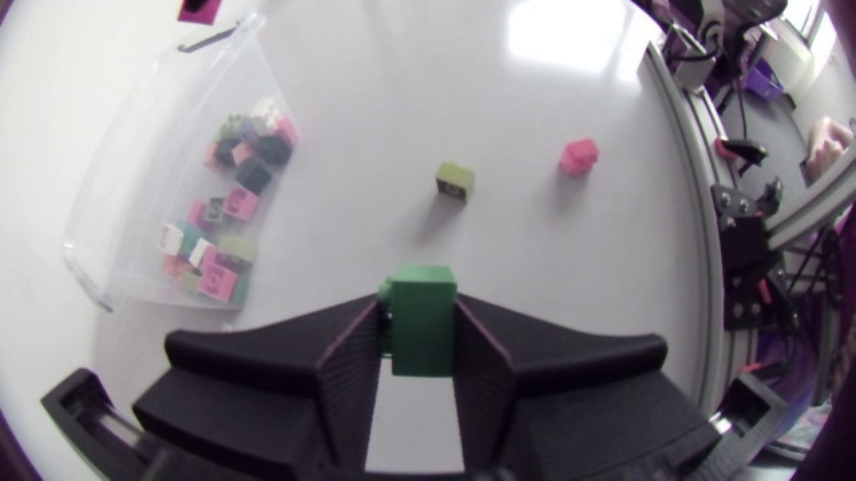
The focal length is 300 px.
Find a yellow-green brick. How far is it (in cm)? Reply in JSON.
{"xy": [455, 181], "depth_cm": 26.3}
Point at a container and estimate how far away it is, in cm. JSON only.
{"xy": [177, 154], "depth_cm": 15.7}
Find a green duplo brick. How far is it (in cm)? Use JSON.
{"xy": [417, 328], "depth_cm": 8.5}
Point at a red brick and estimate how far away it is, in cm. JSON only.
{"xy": [577, 158], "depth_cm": 25.5}
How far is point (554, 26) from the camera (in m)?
0.386
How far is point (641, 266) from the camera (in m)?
0.234
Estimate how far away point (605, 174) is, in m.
0.277
